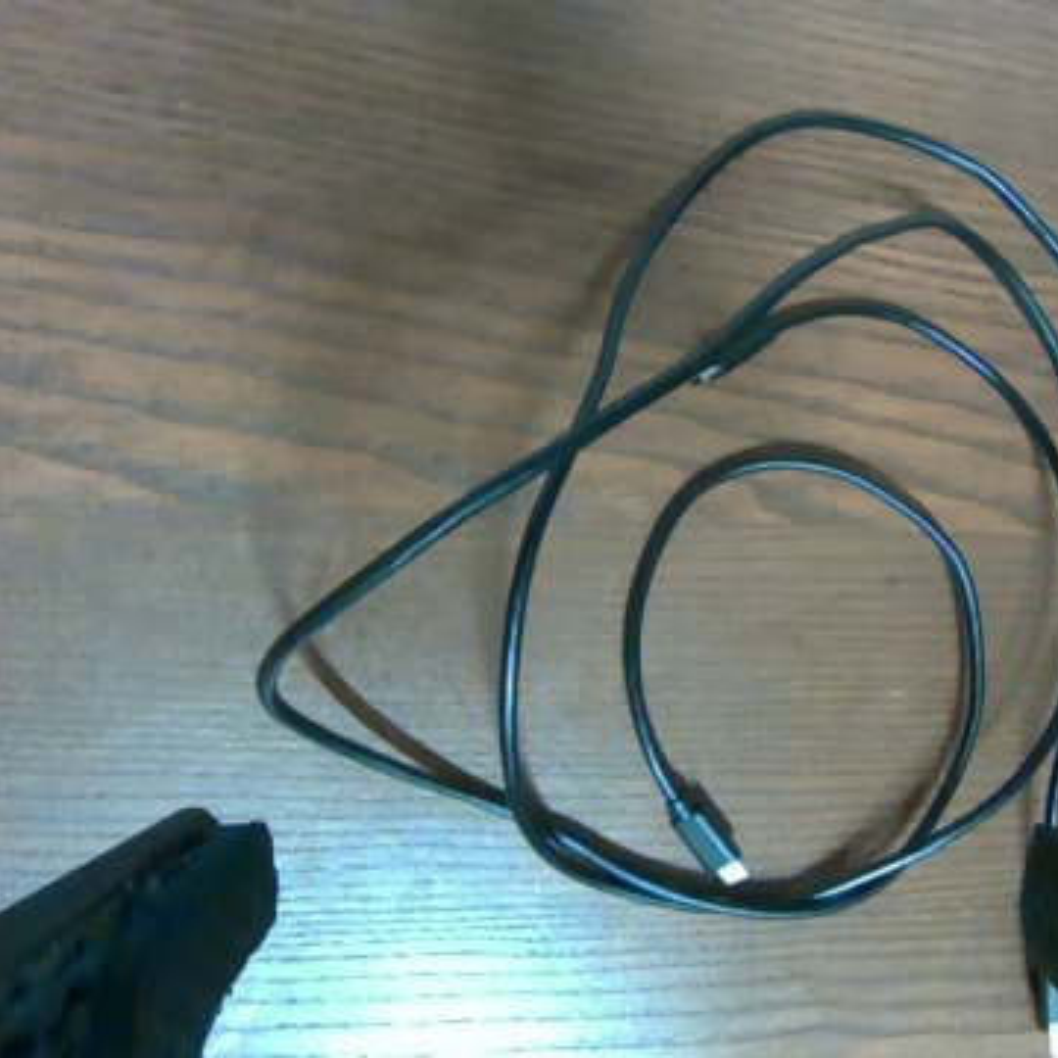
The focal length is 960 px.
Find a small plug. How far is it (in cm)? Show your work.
Location: (697, 821)
Opposite edges: (681, 797), (741, 881)
Apparent size = √((741 - 681)² + (881 - 797)²) = 103 px
True size ≈ 3.1 cm
Distance = focal length · true size / apparent size = 960 · 3.1 / 103 = 28.9 cm
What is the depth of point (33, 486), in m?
0.24
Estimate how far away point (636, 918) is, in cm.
27.7
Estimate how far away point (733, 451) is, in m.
0.29
